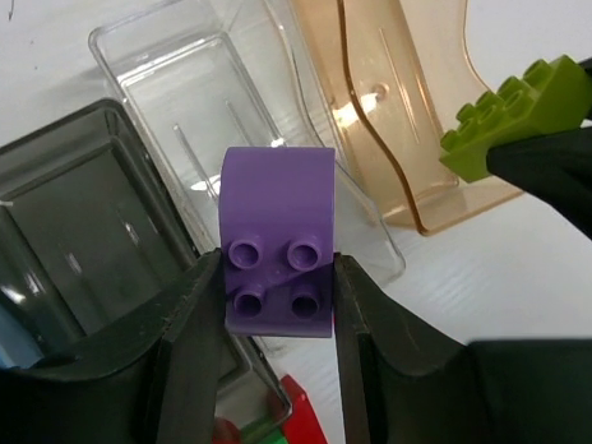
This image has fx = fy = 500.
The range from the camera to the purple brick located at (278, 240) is 13.6 cm.
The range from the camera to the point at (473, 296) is 32.9 cm.
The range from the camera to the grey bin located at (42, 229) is 25.3 cm.
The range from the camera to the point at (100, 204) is 26.1 cm.
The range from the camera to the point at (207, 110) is 27.7 cm.
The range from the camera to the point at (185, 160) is 27.4 cm.
